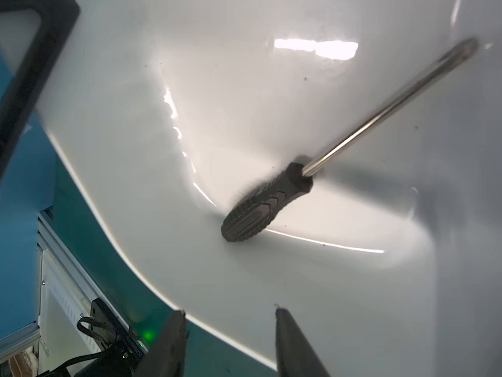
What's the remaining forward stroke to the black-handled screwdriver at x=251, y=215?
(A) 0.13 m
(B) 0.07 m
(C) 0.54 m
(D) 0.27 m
B

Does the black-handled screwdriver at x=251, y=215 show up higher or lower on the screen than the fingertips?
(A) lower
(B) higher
B

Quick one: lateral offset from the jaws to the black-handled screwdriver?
Right 0.01 m.

